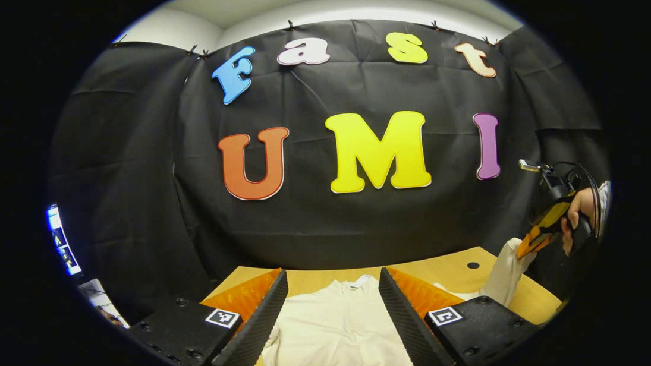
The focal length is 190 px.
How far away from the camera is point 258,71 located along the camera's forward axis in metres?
0.639

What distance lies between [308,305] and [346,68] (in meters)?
0.891

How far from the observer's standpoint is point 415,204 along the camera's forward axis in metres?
0.562

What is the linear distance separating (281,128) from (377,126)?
0.328m

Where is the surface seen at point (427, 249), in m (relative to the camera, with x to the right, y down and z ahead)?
(0.380, 0.278, 0.595)

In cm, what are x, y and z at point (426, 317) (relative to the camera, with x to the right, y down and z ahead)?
(4.7, 7.1, 5.8)

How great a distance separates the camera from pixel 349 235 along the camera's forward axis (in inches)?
24.20

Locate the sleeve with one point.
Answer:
(500, 275)

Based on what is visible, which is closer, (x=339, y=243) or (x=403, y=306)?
(x=403, y=306)

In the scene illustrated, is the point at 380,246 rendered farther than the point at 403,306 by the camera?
Yes

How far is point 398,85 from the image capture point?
56.2cm

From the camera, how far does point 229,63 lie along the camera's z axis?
2.112 ft

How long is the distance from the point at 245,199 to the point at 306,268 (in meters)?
0.378

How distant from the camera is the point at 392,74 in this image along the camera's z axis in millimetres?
566

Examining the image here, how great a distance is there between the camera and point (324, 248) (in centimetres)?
63.9

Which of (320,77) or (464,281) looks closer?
(464,281)

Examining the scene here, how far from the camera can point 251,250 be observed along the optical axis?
0.690 metres

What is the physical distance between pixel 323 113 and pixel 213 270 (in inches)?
36.73
